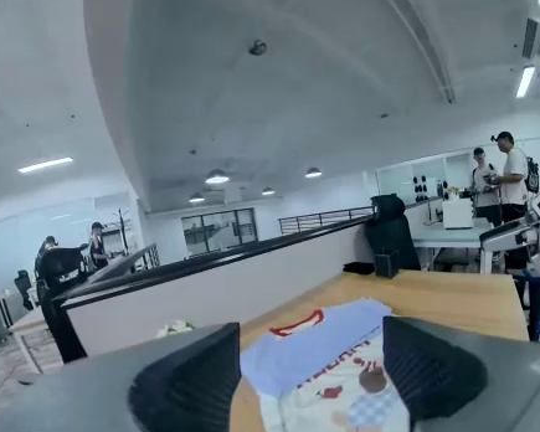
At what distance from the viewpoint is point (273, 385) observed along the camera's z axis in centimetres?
30.9

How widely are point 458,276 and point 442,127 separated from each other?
4.99 metres

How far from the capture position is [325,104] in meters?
3.85

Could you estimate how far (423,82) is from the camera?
265.1 cm

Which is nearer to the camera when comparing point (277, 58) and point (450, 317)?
point (450, 317)

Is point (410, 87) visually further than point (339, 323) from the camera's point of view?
Yes

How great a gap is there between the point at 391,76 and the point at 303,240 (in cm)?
400.1

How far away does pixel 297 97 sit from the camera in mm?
3569

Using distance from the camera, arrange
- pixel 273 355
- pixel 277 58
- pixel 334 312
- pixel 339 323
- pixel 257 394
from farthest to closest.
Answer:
pixel 277 58 > pixel 334 312 > pixel 339 323 > pixel 273 355 > pixel 257 394

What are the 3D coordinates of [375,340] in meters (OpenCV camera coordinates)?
(0.252, 0.312, 0.356)

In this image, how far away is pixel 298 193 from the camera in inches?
235.18

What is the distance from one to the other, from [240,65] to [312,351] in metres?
3.53

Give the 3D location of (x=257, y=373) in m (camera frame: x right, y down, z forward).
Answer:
(-0.044, 0.361, 0.355)

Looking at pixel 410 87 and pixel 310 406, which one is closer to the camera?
pixel 310 406

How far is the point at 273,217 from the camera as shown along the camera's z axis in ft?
19.20

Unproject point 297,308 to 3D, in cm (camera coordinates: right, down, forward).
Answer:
(9.6, 35.6, 66.3)

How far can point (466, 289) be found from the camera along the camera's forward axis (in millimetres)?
403

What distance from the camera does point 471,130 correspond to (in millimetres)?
2635

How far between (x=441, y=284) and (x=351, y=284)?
38.3cm

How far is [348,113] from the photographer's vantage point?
13.766 feet

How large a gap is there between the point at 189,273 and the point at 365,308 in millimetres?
574

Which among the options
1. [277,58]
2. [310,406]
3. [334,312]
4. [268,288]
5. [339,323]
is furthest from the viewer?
[277,58]

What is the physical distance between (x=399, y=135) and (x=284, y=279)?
5.51 metres
